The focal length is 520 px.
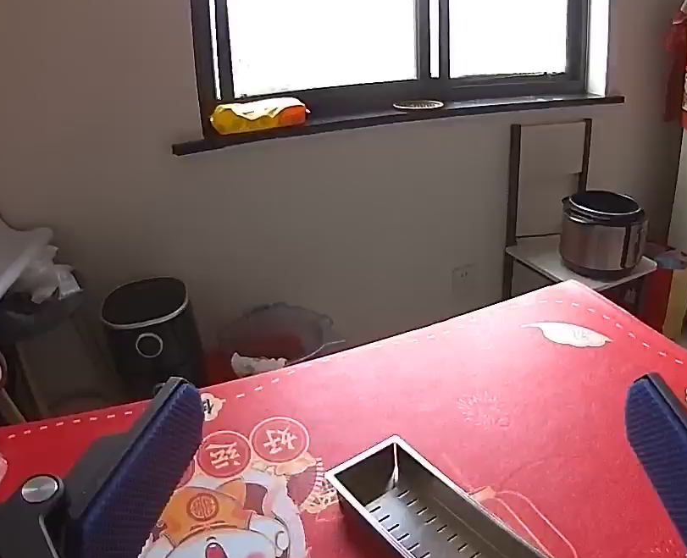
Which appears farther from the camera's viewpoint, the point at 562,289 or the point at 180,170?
the point at 180,170

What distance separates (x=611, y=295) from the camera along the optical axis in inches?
58.18

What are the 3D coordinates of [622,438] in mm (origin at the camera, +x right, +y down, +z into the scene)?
(332, 204, 553)

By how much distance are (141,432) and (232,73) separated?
1378 mm

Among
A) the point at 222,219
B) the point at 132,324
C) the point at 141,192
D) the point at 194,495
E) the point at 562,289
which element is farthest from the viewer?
the point at 222,219

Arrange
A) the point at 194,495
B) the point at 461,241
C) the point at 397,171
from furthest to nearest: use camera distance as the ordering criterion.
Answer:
the point at 461,241, the point at 397,171, the point at 194,495

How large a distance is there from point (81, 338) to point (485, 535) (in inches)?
46.12

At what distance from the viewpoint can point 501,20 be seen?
1553 millimetres

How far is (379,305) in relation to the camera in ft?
5.387

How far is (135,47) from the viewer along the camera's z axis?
1.112 metres

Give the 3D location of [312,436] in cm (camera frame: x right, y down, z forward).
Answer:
(-4.2, 19.5, 62.7)

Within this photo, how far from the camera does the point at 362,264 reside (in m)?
1.561

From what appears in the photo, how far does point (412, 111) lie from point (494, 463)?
108.3 cm

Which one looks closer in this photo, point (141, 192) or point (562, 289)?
point (562, 289)

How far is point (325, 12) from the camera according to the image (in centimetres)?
134.7

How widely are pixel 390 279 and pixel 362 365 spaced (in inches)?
34.88

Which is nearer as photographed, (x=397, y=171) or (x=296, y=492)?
(x=296, y=492)

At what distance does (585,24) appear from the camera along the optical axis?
1.620 m

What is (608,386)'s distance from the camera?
64.0cm

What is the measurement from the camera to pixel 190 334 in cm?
124.6

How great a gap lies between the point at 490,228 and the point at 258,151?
814mm

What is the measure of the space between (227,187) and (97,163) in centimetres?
34.9

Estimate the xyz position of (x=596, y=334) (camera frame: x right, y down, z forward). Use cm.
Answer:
(39.3, 9.5, 74.9)
